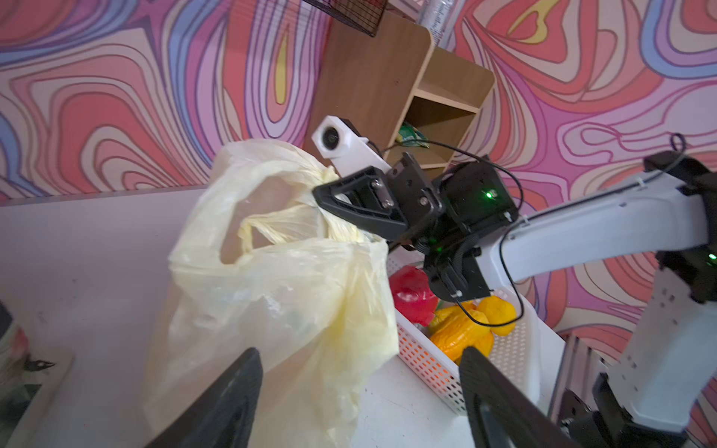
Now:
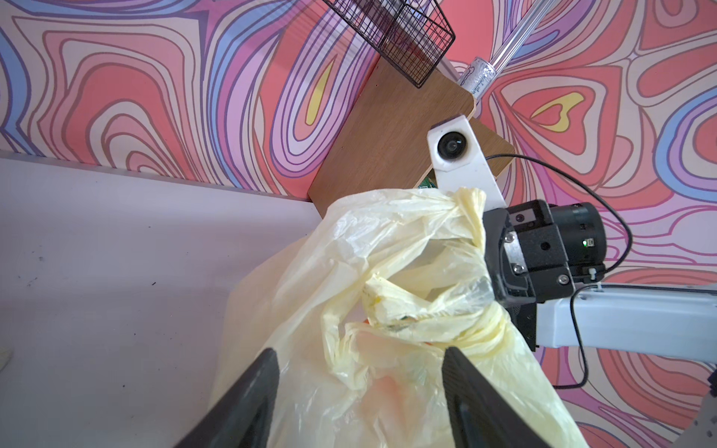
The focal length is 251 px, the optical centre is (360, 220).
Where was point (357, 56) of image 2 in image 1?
[310, 19]
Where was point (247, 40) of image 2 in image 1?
[196, 34]
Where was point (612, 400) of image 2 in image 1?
[621, 298]
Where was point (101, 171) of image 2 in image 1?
[100, 198]
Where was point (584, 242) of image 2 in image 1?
moved
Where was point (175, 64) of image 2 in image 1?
[135, 78]
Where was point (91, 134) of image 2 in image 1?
[83, 165]
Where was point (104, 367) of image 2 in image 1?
[149, 353]
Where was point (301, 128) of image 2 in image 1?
[274, 109]
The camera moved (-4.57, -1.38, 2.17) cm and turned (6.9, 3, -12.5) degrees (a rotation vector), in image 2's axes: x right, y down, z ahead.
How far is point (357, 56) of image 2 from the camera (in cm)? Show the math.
In image 1: (310, 19)
Lens distortion: small, but non-square pixels can throw off triangulation
Estimated depth ≈ 54.6 cm
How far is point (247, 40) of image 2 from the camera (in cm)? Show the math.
In image 1: (196, 34)
Lens distortion: small, but non-square pixels can throw off triangulation
Estimated depth ≈ 42.8 cm
